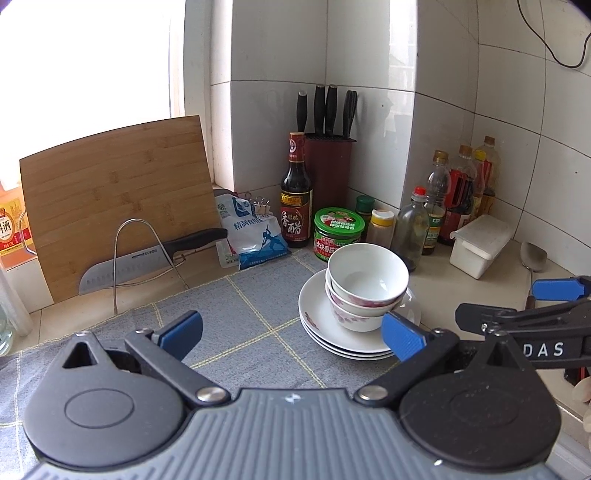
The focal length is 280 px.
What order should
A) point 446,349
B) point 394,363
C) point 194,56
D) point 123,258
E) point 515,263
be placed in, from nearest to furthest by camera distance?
point 446,349 < point 394,363 < point 123,258 < point 194,56 < point 515,263

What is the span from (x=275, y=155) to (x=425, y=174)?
343 millimetres

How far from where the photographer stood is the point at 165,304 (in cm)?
43.5

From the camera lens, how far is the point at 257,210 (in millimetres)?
563

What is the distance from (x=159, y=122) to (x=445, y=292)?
2.051ft

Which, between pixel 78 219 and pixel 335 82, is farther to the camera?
pixel 335 82

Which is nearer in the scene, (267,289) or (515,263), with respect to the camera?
(267,289)

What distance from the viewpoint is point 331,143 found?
54.2cm

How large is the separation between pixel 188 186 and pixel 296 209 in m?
0.22

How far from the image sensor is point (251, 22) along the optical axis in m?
0.41

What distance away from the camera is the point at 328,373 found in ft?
1.09

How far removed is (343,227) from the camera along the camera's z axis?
530 mm

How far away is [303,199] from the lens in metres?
0.55

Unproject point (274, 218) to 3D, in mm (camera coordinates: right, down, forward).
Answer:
(-37, -61, 578)

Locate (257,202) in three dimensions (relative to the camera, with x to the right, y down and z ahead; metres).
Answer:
(-0.073, -0.094, 0.571)

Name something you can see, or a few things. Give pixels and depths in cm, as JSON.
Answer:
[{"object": "vinegar bottle", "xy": [296, 192], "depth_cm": 54.2}, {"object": "cutting board", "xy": [111, 196], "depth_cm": 38.3}, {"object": "grey checked mat", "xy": [236, 314], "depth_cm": 42.7}]

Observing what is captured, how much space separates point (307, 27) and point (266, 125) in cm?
27.0

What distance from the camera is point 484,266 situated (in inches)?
18.96
